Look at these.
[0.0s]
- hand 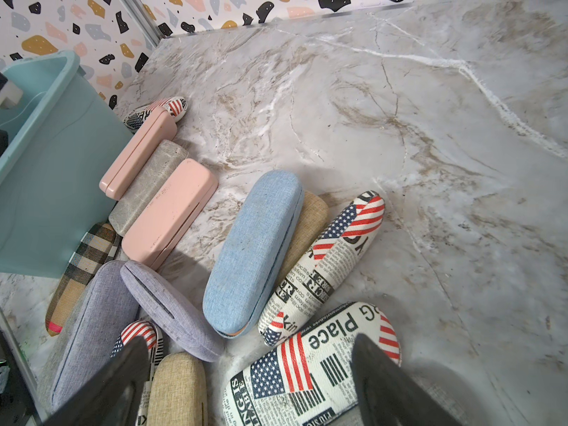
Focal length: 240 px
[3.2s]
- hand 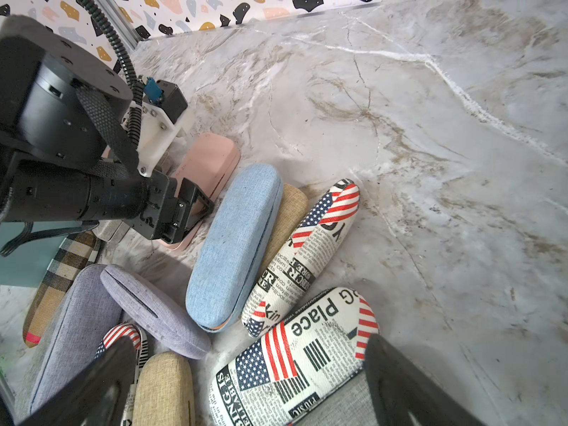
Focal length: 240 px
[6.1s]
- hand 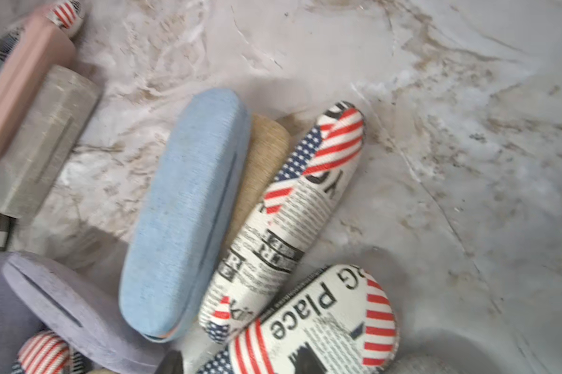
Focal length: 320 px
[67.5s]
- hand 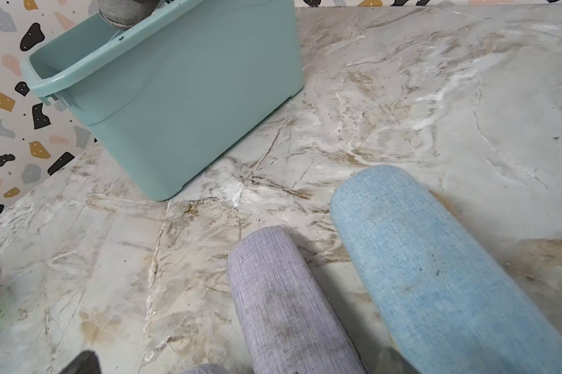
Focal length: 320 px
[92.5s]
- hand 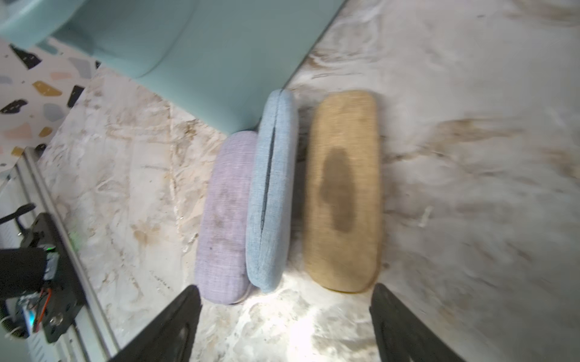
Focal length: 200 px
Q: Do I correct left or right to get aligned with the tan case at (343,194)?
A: Right.
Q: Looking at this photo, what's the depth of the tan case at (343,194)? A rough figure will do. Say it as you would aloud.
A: Sixteen centimetres.
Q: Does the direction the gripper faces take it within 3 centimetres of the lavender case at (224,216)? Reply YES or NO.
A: NO.
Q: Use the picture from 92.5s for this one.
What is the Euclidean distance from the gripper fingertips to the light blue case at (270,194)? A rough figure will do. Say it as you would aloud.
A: Seven centimetres.
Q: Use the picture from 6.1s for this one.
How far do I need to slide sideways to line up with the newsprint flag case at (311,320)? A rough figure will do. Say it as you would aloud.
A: Right four centimetres.
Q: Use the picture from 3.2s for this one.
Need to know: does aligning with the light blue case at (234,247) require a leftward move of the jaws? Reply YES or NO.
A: YES.
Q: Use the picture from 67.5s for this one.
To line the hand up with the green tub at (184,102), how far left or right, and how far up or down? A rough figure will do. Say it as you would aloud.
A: Left six centimetres, then up one centimetre.
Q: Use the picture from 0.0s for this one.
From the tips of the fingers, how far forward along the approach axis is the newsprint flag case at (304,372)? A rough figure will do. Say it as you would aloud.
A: Six centimetres.
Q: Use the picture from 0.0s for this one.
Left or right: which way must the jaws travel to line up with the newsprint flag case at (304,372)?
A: Right.
